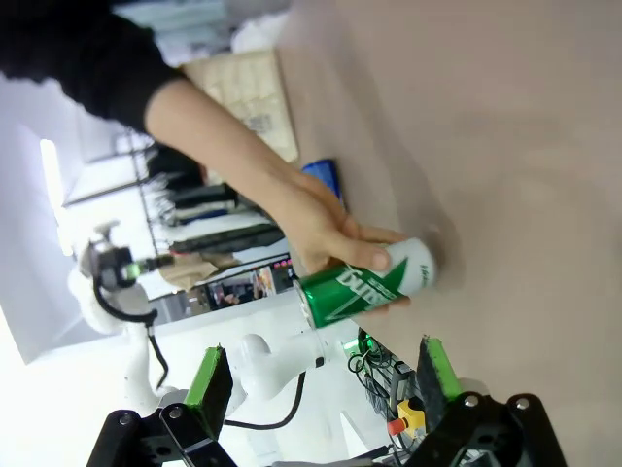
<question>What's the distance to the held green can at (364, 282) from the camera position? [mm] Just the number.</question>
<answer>295</answer>
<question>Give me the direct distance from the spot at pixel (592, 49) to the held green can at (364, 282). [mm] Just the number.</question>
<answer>242</answer>
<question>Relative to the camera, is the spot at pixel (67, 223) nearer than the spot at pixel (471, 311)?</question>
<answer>no</answer>
